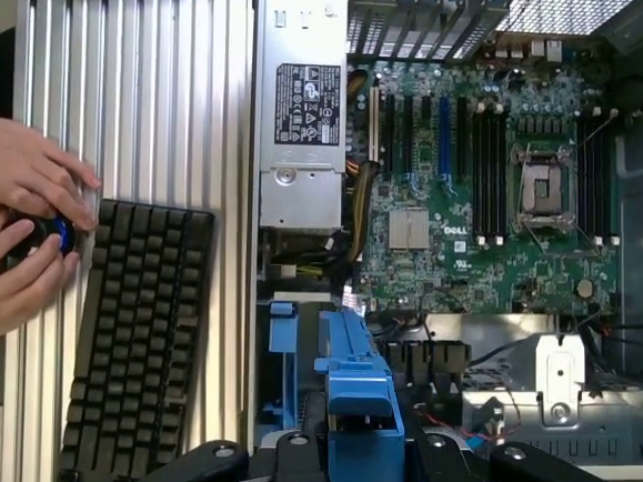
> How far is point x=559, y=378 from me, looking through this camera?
41.0 cm.
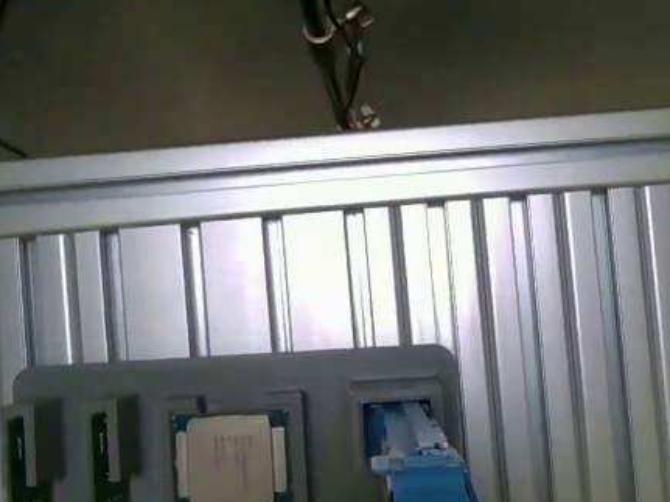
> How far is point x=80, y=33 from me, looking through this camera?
121.7 cm.
